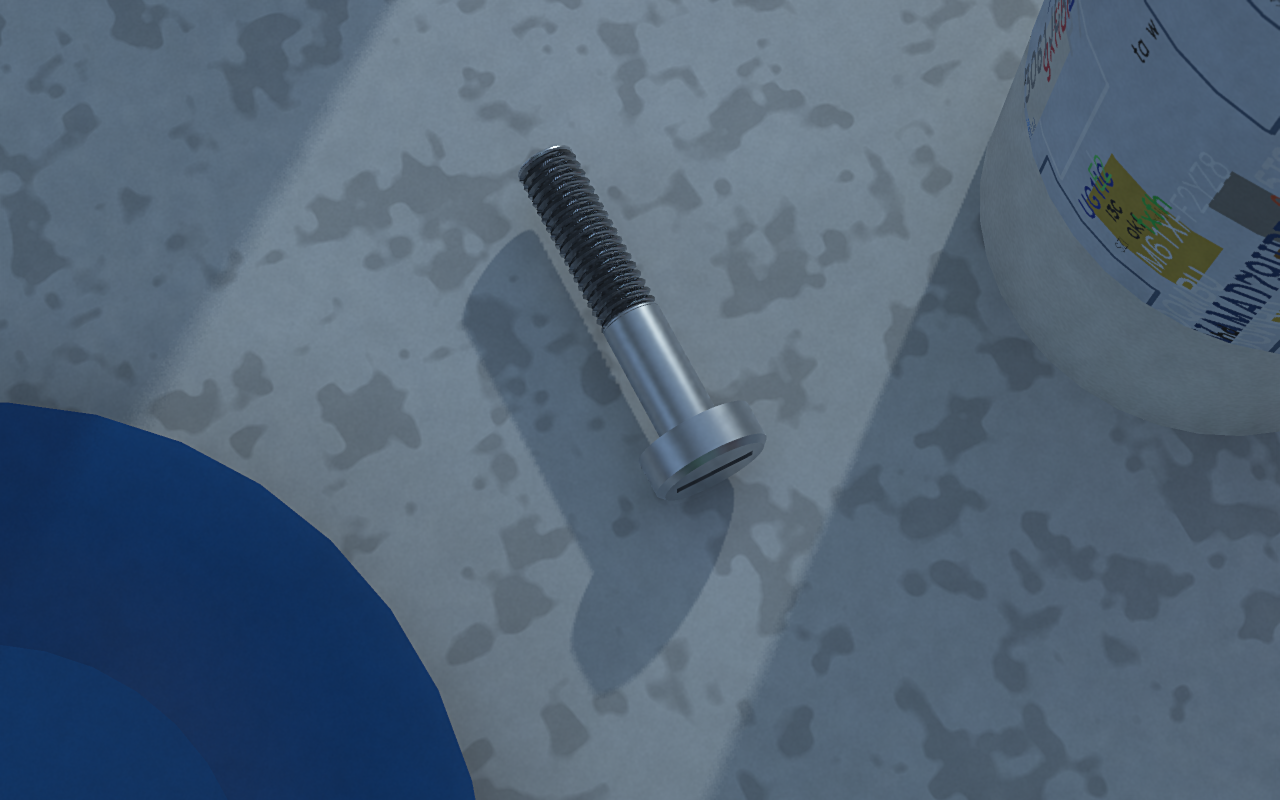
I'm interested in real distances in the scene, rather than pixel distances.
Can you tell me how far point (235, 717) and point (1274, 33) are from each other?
0.173 meters

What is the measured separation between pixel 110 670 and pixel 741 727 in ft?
0.312

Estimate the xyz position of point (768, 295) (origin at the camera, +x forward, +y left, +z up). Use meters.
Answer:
(0.311, -0.021, 0.017)

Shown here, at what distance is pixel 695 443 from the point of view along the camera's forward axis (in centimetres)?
28.4

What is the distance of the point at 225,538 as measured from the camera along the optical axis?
0.937 ft

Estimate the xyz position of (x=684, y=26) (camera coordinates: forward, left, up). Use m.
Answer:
(0.325, -0.008, 0.063)

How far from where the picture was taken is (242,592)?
0.934ft

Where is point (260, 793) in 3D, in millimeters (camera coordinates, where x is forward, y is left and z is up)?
(282, 55, -57)

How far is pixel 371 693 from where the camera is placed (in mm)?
279

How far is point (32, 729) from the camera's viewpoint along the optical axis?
11.31 inches

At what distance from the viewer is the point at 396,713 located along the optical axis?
277 millimetres

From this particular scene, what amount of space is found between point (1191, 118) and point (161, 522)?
0.158 metres

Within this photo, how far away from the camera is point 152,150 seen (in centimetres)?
31.9

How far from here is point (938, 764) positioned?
0.289 metres

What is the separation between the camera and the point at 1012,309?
0.309 m

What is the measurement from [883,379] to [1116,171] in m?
0.068

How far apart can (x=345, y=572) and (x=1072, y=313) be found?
11.4 cm

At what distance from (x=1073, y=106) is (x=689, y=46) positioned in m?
0.089
